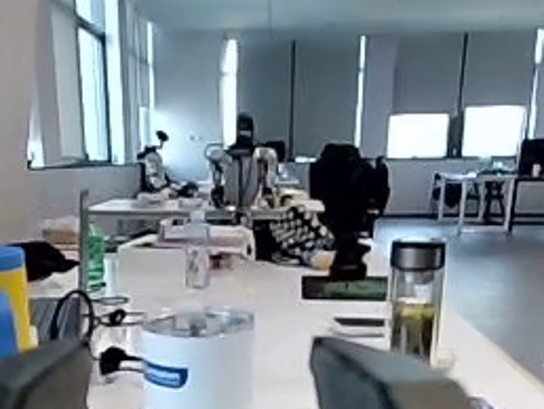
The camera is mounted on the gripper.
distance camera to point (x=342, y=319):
1150 mm
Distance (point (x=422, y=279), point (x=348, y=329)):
332 mm
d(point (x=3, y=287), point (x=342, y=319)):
749 mm
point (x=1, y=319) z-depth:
459 mm
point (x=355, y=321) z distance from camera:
1150 mm
